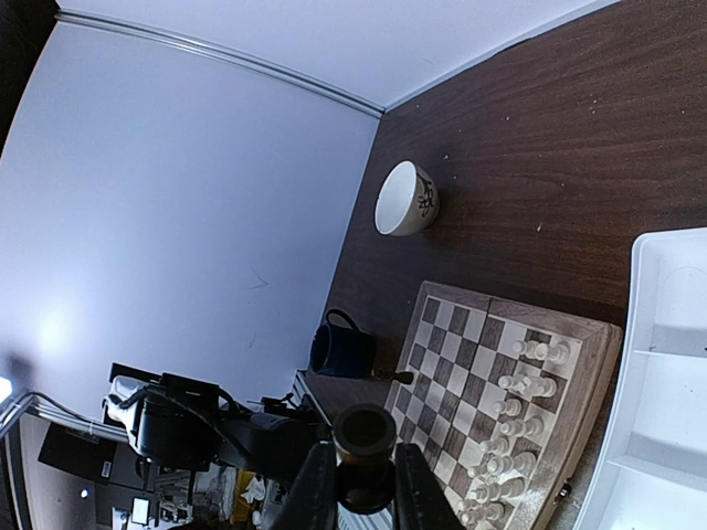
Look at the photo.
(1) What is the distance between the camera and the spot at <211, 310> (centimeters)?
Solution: 86.1 cm
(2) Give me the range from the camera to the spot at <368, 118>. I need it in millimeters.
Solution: 955 mm
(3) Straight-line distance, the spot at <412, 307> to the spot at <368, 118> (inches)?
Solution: 23.9 in
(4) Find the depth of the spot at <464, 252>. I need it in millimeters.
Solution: 475 mm
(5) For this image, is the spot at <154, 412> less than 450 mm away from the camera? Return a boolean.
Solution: true
